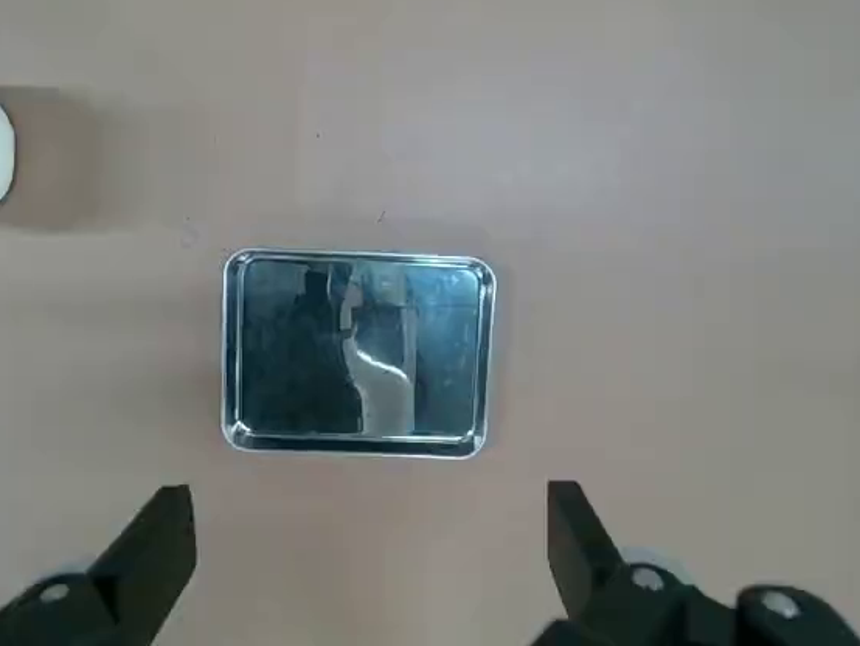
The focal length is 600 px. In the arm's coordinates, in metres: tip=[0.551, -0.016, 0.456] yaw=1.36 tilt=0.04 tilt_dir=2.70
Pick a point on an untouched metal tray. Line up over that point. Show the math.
Untouched metal tray: at (356, 351)
Going straight down, the gripper lands at: (398, 294)
Offset right in the picture ~ -0.043 m
Offset up in the picture ~ -0.057 m
Picture right, in the arm's axes = (cos(yaw), sin(yaw)) = (cos(1.36), sin(1.36)) = (0.209, 0.978)
Picture up, in the arm's axes = (-sin(yaw), cos(yaw)) = (-0.978, 0.209)
Move = offset right * picture right + offset up * picture up = -0.043 * (0.209, 0.978) + (-0.057) * (-0.978, 0.209) = (0.047, -0.054) m
Goal = tip + move = (0.551, -0.016) + (0.047, -0.054) = (0.598, -0.070) m
Length of the move = sqrt(0.047**2 + (-0.054)**2) = 0.072 m
Already lined up (within 0.02 m)? 0.072 >= 0.02, so no
